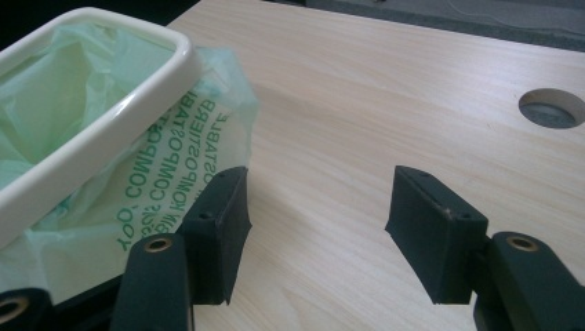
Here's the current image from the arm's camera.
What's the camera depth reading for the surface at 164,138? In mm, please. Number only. 161
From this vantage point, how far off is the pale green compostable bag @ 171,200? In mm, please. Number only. 167
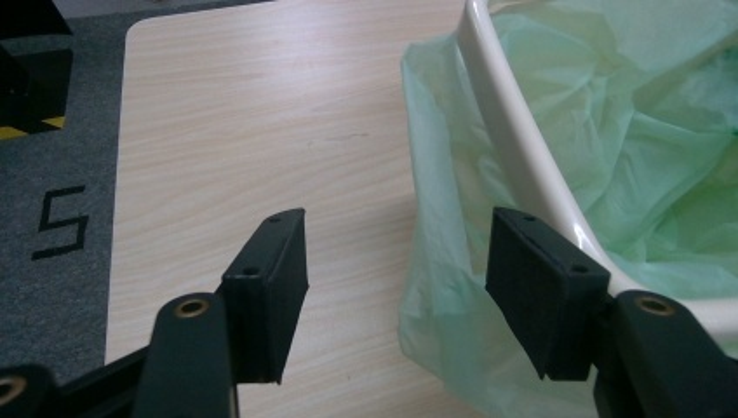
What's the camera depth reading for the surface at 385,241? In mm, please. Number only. 278
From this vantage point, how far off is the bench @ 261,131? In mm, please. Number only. 324
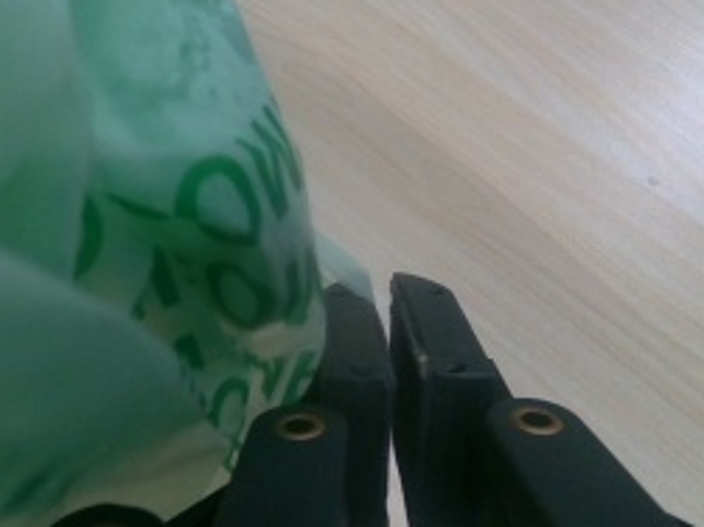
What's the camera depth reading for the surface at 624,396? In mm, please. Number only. 197
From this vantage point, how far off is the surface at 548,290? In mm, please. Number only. 214
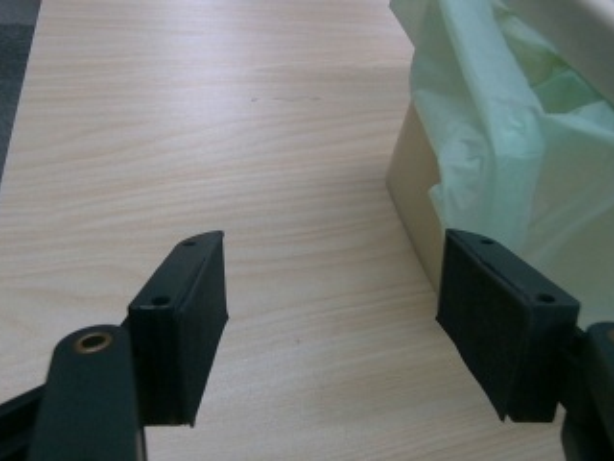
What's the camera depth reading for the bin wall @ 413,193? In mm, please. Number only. 239
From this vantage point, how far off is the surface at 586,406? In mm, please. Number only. 65
